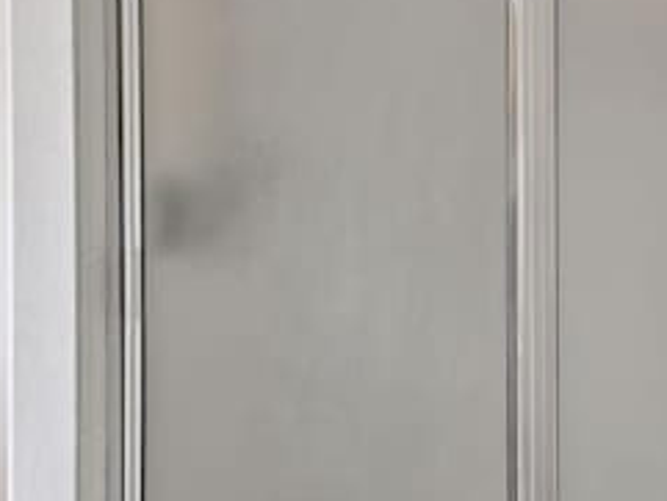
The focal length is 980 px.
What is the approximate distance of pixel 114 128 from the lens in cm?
195

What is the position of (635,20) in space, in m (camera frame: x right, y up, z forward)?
(0.58, 0.44, 1.84)

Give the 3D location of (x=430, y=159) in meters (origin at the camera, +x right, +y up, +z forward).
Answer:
(0.19, 0.18, 1.90)

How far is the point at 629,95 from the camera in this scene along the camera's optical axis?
185 centimetres

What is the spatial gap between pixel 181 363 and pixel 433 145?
65cm

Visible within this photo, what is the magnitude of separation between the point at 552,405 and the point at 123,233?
0.89 metres

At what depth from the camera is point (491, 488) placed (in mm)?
1884

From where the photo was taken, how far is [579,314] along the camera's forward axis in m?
1.86

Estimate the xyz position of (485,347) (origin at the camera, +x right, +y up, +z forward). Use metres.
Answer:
(0.30, -0.19, 1.89)

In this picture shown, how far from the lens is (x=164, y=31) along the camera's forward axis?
76.8 inches

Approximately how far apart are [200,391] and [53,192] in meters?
0.46

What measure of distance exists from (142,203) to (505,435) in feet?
2.74

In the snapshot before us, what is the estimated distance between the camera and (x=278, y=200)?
1930 millimetres

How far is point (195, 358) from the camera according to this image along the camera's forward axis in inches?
76.7

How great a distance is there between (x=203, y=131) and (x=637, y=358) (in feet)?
3.12

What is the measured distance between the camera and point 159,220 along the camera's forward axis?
196 cm

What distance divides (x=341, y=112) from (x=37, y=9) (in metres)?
0.57

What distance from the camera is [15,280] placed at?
1.84 metres
